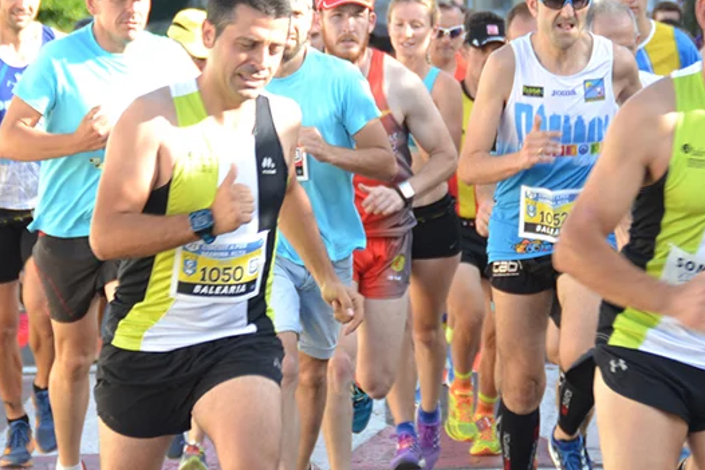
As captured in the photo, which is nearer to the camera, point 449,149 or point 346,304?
point 346,304

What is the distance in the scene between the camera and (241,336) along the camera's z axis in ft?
21.2

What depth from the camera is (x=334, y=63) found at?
8316mm

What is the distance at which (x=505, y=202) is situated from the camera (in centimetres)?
847

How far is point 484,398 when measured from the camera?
399 inches

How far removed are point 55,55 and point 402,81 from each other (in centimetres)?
150

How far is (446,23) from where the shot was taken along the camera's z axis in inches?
479

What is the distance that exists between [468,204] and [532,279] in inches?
92.7

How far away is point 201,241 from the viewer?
633 cm

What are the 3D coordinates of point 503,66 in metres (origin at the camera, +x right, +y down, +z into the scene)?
(0.58, -0.65, 8.26)

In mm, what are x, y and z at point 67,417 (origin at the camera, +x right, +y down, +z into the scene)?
(-1099, 703, 8340)

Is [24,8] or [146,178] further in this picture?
[24,8]

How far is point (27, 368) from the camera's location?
13487 mm

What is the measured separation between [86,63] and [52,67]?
0.14 m

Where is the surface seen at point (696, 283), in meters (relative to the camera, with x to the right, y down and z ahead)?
(0.89, 0.13, 5.59)

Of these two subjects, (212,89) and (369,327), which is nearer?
(212,89)

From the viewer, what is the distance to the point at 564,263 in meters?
5.85

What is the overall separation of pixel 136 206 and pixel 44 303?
310 cm

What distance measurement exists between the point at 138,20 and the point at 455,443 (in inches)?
115

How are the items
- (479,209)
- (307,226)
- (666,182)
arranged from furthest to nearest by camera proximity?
(479,209) > (307,226) > (666,182)

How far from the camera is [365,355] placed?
8830mm

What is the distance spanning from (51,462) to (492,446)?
2.06 meters

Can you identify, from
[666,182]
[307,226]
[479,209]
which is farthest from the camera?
[479,209]
